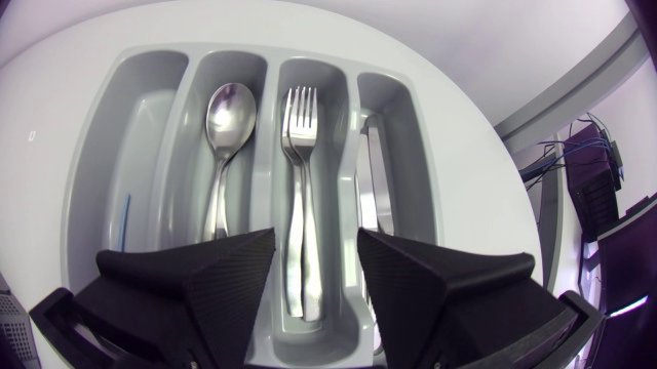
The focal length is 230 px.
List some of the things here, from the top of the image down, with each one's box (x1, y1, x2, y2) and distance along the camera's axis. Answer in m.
- gray cutlery tray: [62, 43, 436, 367], 0.169 m
- silver spoon: [203, 83, 257, 241], 0.179 m
- silver fork: [288, 87, 323, 322], 0.199 m
- silver fork: [281, 88, 304, 317], 0.158 m
- silver knife: [366, 116, 394, 235], 0.204 m
- silver knife: [356, 133, 378, 232], 0.198 m

